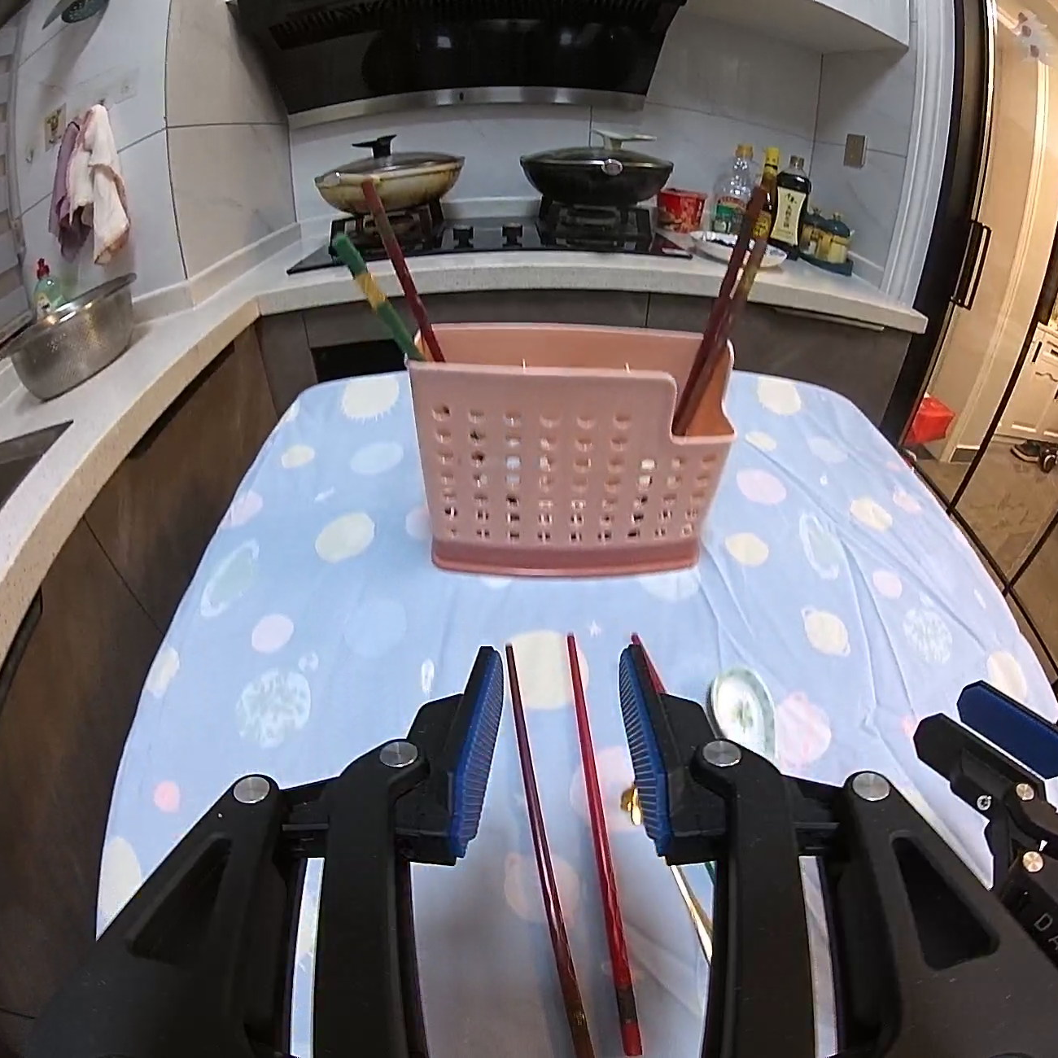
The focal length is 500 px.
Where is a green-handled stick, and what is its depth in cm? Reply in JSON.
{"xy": [343, 251], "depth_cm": 17.9}
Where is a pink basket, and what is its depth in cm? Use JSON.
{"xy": [556, 468], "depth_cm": 27.5}
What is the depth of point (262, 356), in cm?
74.7
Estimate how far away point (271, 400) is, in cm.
80.2
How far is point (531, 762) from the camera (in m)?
0.23
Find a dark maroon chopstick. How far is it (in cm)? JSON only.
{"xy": [370, 189], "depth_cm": 21.2}
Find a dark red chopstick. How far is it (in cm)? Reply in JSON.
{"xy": [614, 931], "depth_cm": 17.1}
